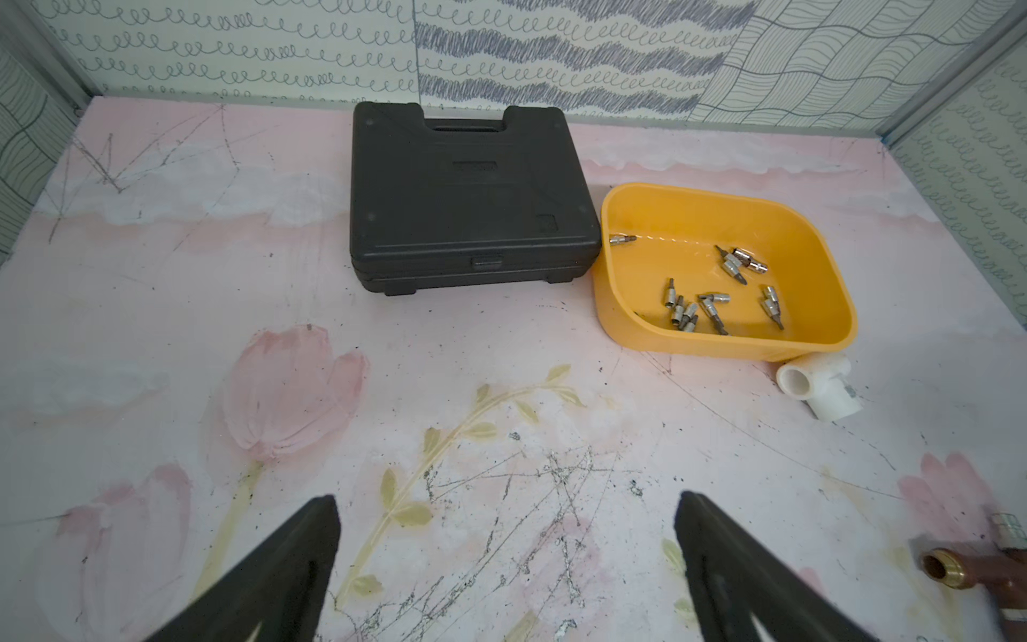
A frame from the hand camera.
Horizontally in the photo, is the path from the shallow yellow plastic storage box located at (679,219) to the black tool case located at (472,208) to the right or to the left?
Left.
Is the black tool case located at (472,208) too wide to be grasped by fingers that can open only to 40 cm? Yes or no?
No.
